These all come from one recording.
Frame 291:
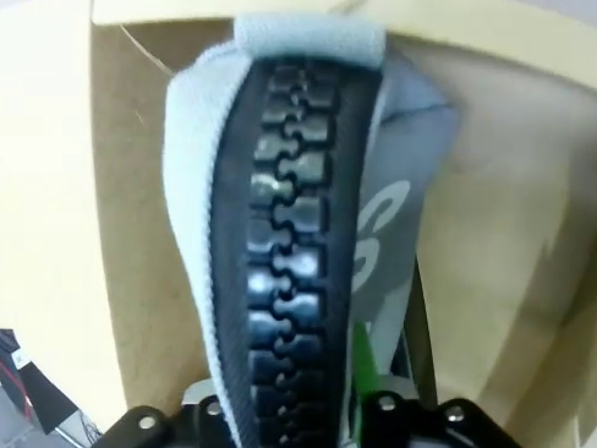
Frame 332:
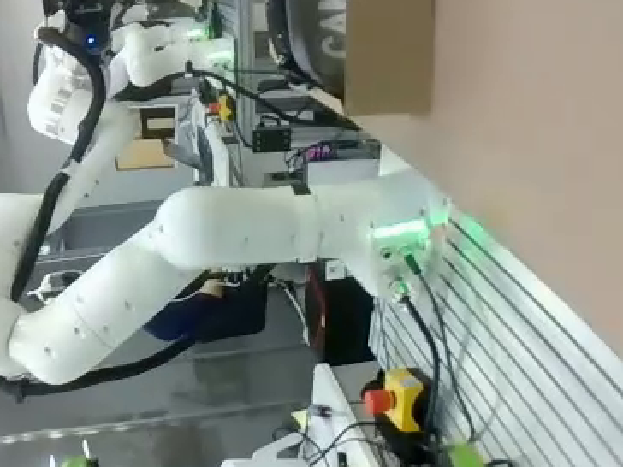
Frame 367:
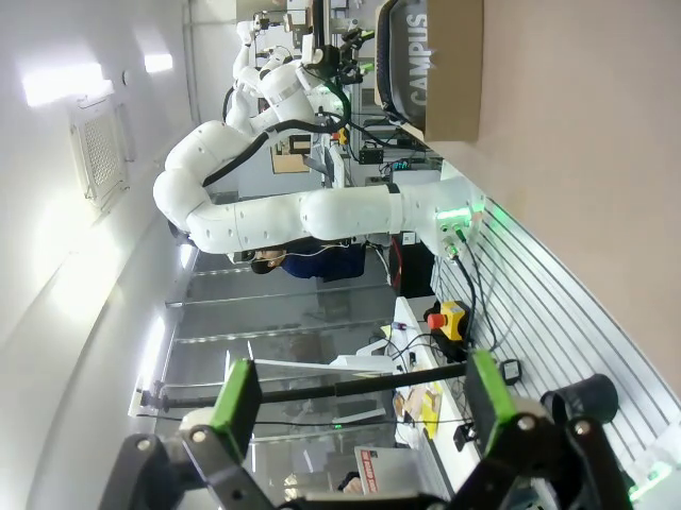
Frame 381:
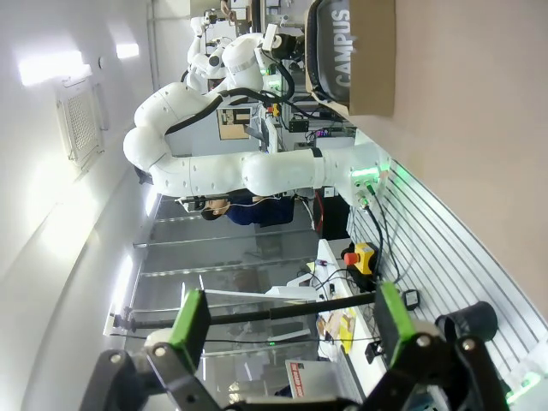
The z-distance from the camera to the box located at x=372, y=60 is 469mm.
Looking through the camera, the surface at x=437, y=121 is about 379mm away.
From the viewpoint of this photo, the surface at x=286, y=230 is 4386mm away.
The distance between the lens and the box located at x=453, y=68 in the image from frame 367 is 463mm.
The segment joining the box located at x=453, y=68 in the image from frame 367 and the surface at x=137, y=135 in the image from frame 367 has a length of 3408mm.
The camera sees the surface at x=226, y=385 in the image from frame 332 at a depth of 3982mm.
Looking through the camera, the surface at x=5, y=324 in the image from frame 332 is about 771mm away.
